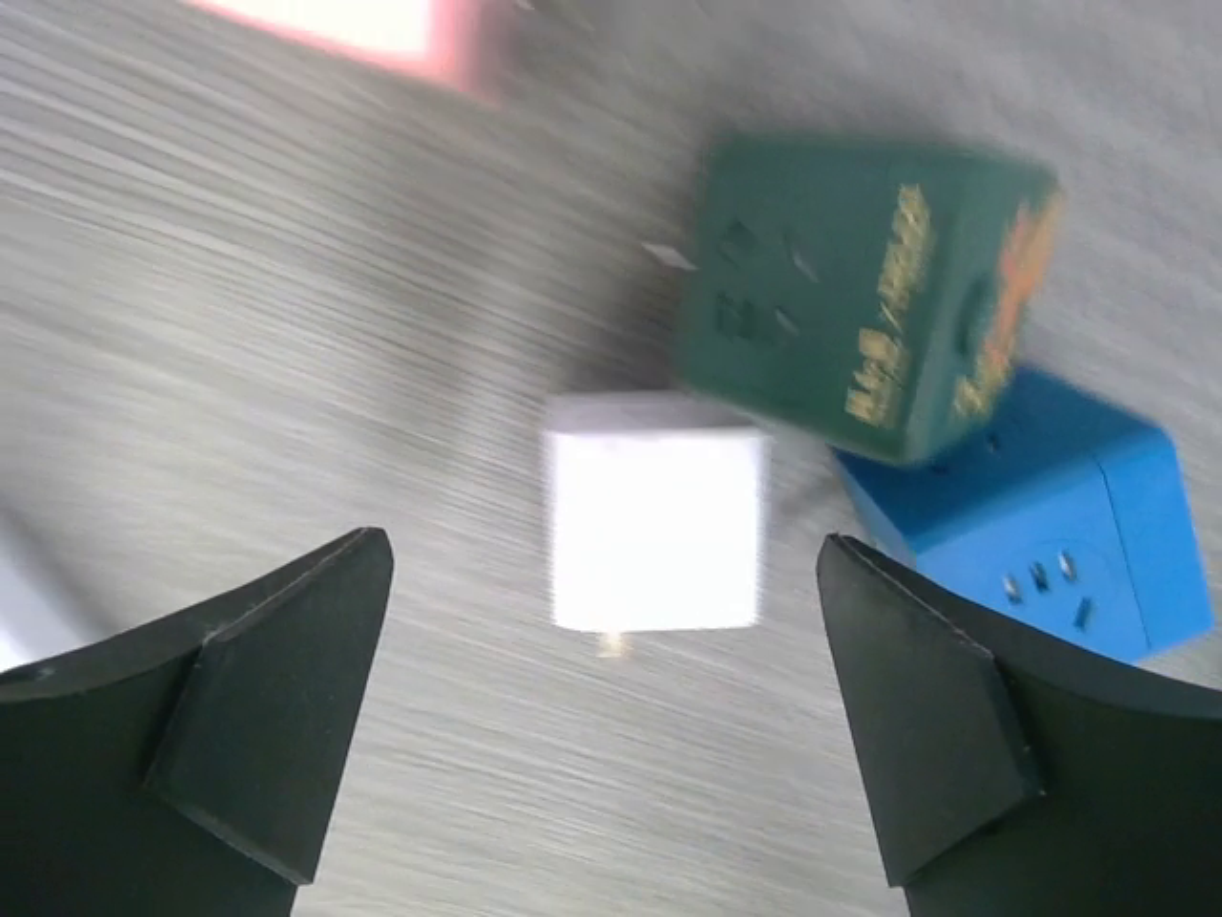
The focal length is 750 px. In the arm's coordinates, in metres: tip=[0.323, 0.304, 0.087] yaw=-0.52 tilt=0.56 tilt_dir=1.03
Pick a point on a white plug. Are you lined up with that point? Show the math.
White plug: at (655, 526)
Going straight down, the gripper lands at: (601, 476)
Error right in the image ≈ 0.013 m
Error up in the image ≈ -0.013 m
Image right, in the arm's axes = (cos(yaw), sin(yaw)) = (cos(-0.52), sin(-0.52)) = (0.868, -0.497)
Image up, in the arm's axes = (-sin(yaw), cos(yaw)) = (0.497, 0.868)
Move = error right · image right + error up · image up = 0.013 · (0.868, -0.497) + (-0.013) · (0.497, 0.868) = (0.005, -0.018) m
Target = tip + move = (0.323, 0.304) + (0.005, -0.018) = (0.328, 0.286) m
Distance to move = √(0.005² + (-0.018)²) = 0.019 m
Lined up (within 0.02 m)? 0.019 < 0.02, so yes
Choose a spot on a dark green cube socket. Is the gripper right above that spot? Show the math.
Dark green cube socket: at (860, 306)
Going straight down, the gripper lands at: (601, 476)
Error right in the image ≈ 0.047 m
Error up in the image ≈ 0.048 m
Image right, in the arm's axes = (cos(yaw), sin(yaw)) = (cos(-0.52), sin(-0.52)) = (0.868, -0.497)
Image up, in the arm's axes = (-sin(yaw), cos(yaw)) = (0.497, 0.868)
Move = error right · image right + error up · image up = 0.047 · (0.868, -0.497) + 0.048 · (0.497, 0.868) = (0.065, 0.018) m
Target = tip + move = (0.323, 0.304) + (0.065, 0.018) = (0.388, 0.322) m
Distance to move = √(0.065² + 0.018²) = 0.067 m
Lined up (within 0.02 m)? 0.067 ≥ 0.02, so no
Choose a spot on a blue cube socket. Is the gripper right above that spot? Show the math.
Blue cube socket: at (1041, 526)
Going straight down, the gripper lands at: (601, 476)
Error right in the image ≈ 0.094 m
Error up in the image ≈ 0.001 m
Image right, in the arm's axes = (cos(yaw), sin(yaw)) = (cos(-0.52), sin(-0.52)) = (0.868, -0.497)
Image up, in the arm's axes = (-sin(yaw), cos(yaw)) = (0.497, 0.868)
Move = error right · image right + error up · image up = 0.094 · (0.868, -0.497) + 0.001 · (0.497, 0.868) = (0.082, -0.046) m
Target = tip + move = (0.323, 0.304) + (0.082, -0.046) = (0.405, 0.258) m
Distance to move = √(0.082² + (-0.046)²) = 0.094 m
Lined up (within 0.02 m)? 0.094 ≥ 0.02, so no
